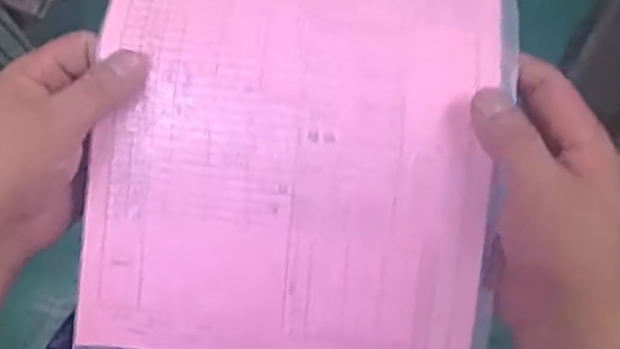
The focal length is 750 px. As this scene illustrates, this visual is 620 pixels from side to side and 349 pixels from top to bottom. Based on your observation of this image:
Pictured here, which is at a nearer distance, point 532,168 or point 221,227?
point 532,168

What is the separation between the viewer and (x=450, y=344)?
409 millimetres

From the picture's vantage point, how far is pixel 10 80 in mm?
382

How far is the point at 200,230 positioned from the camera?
409mm

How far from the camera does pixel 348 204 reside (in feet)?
1.305

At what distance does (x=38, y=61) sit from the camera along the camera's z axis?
1.289 ft

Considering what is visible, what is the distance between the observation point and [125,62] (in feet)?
1.286

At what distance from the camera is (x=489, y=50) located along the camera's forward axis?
399 mm

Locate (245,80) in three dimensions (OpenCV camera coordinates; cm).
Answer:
(-3.5, -5.0, 39.7)

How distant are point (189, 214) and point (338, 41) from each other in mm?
124

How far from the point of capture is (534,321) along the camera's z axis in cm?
39.1

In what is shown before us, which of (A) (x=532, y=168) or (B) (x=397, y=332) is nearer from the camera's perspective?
(A) (x=532, y=168)

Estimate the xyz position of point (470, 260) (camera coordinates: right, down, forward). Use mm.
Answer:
(81, 43, 398)

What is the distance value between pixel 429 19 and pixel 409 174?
0.085 metres

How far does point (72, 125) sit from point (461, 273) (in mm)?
214

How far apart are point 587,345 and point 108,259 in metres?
0.247

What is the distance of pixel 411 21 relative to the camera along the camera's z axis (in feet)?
1.316

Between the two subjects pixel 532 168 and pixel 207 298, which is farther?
pixel 207 298

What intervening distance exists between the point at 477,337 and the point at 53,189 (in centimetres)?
23.4

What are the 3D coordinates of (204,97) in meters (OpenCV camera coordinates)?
(-0.057, -0.042, 0.399)

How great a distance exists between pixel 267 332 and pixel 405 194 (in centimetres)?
10.7
